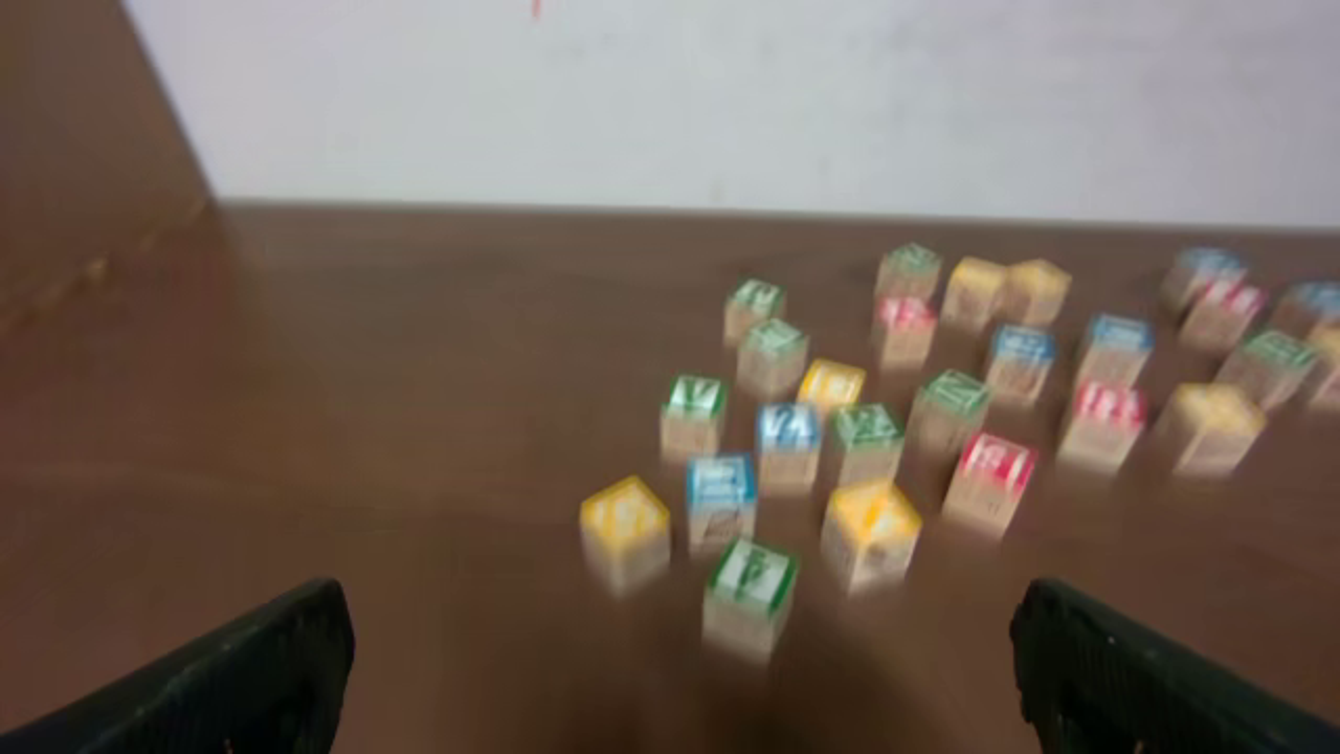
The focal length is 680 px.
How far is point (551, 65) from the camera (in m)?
0.547
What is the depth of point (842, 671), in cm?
27.1
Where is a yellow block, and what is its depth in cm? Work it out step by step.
Location: (624, 514)
Opposite edges: (589, 533), (659, 498)
Size in the image = sqrt((659 - 589)^2 + (533 - 498)^2) = 78 px
True size ≈ 3.4 cm
Distance = focal length * true size / size in the image = 680 * 3.4 / 78 = 29.6 cm
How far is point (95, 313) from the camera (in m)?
0.496
